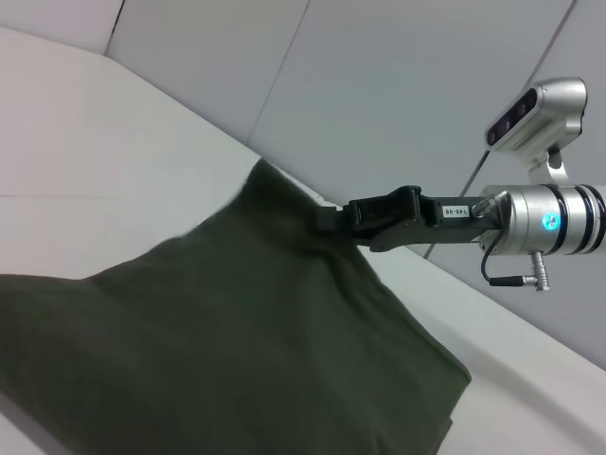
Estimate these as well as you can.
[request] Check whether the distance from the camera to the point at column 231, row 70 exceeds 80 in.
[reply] No.
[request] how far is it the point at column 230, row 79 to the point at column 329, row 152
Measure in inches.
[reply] 9.1
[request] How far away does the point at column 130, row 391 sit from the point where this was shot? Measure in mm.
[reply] 305
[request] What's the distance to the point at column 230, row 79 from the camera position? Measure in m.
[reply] 1.011
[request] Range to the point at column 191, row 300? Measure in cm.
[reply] 41.2
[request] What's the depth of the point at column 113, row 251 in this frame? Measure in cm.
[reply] 44.1
